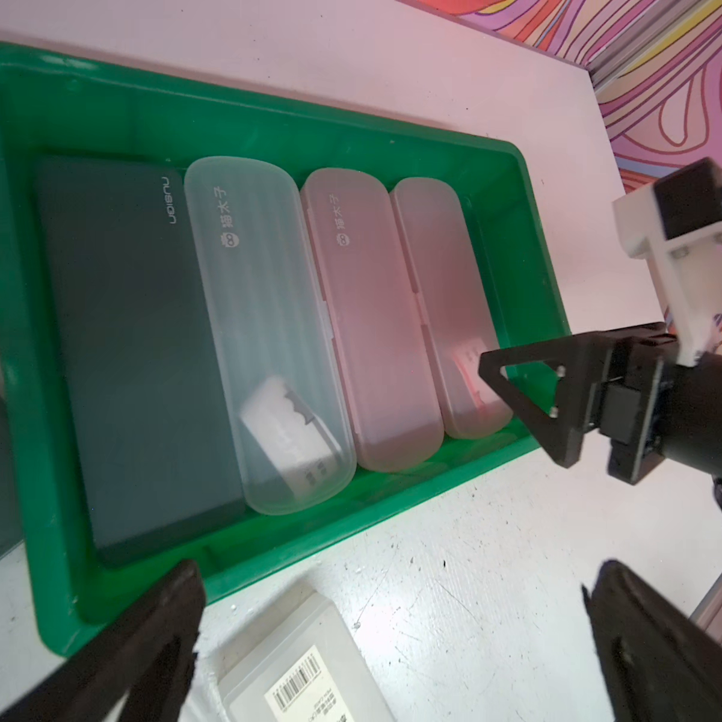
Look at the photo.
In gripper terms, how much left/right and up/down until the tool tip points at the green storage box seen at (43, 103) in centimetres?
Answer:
left by 16.8, up by 10.1
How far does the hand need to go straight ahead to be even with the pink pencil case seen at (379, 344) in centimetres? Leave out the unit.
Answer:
20.8
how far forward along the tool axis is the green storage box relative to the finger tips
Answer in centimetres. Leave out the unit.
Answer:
16.0
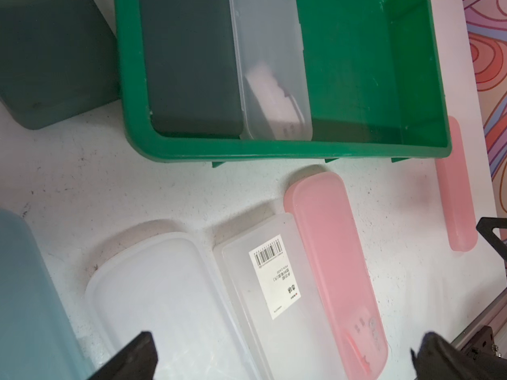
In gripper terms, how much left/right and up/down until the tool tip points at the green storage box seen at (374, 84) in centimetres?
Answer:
right by 12.2, up by 4.6
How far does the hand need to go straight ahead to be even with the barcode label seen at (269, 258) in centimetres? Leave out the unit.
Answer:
11.1
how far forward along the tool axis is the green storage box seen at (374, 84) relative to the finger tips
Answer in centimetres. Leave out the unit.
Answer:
32.9
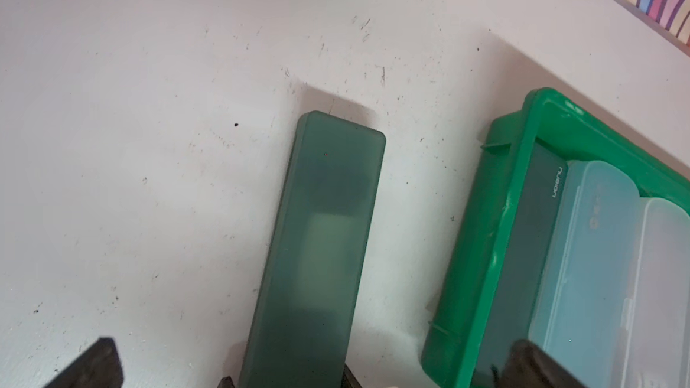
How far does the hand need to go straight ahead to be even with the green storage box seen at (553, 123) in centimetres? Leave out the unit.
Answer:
24.7
